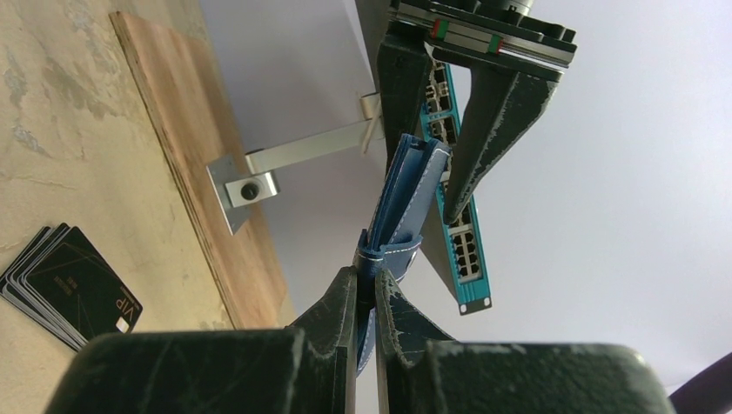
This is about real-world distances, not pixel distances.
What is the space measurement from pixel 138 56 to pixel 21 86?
152mm

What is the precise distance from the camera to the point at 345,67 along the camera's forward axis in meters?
0.69

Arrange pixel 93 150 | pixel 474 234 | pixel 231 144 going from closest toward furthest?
pixel 93 150 < pixel 474 234 < pixel 231 144

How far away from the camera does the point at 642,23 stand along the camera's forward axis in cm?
68.8

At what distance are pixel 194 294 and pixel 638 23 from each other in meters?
0.86

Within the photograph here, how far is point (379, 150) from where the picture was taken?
71.7cm

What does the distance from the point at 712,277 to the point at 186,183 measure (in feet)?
3.41

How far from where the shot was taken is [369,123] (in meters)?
0.51

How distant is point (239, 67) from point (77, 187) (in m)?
0.47

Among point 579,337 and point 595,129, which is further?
point 579,337

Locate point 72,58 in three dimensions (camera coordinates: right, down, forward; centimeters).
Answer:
(-24.2, -12.2, 31.4)

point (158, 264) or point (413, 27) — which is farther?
point (158, 264)

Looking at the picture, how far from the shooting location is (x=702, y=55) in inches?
27.75

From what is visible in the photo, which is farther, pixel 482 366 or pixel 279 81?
pixel 279 81

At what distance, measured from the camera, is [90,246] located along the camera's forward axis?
26.5cm

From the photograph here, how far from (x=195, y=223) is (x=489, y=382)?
0.46m

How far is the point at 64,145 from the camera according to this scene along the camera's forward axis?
0.28 meters

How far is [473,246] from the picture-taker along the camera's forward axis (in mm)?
452

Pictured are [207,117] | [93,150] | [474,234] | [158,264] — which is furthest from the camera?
[207,117]

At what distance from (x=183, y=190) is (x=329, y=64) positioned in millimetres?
381

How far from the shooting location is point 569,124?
719 mm

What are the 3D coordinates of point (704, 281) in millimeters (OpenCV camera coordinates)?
(736, 162, 796)

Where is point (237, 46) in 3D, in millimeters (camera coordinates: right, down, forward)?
(-230, -286, 678)
